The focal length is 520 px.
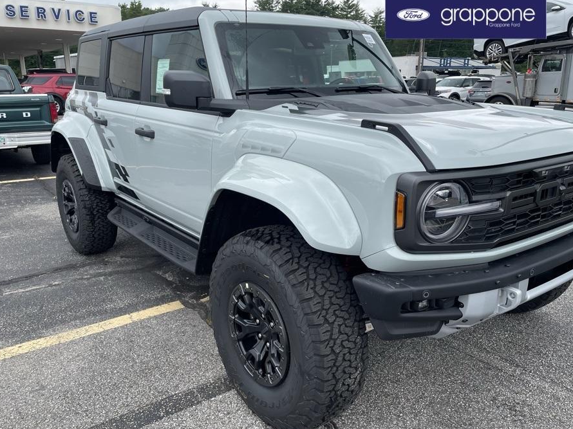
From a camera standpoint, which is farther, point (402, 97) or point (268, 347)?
point (402, 97)

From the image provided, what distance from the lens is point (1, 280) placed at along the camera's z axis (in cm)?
424

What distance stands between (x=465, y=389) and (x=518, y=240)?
936 mm

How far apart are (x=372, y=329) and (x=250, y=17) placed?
1976 millimetres

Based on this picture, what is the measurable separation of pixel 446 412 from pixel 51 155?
4.26 meters

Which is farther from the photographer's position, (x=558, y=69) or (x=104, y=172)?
(x=558, y=69)

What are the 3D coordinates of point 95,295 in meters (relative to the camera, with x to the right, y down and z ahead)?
(-1.42, 0.61, 3.90)

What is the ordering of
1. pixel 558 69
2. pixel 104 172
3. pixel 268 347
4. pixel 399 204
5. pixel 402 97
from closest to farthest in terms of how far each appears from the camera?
pixel 399 204 → pixel 268 347 → pixel 402 97 → pixel 104 172 → pixel 558 69

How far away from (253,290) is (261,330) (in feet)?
0.65

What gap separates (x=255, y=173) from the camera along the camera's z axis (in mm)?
2350

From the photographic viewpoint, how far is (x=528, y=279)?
7.07 feet

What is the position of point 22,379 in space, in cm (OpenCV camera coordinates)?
(-141, 89, 280)

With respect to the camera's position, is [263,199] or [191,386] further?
[191,386]

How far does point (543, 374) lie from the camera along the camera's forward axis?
2.76 m

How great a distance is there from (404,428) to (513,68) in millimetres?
16792

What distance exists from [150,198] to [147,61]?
94 centimetres

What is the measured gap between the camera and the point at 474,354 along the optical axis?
2.98 meters

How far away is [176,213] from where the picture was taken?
335 centimetres

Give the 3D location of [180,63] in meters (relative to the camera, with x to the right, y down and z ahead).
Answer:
(-0.65, -0.93, 3.22)

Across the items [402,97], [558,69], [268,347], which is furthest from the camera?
[558,69]

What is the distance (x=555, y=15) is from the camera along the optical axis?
16575 mm

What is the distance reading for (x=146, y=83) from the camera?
140 inches

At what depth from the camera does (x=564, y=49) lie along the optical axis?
15.4 m
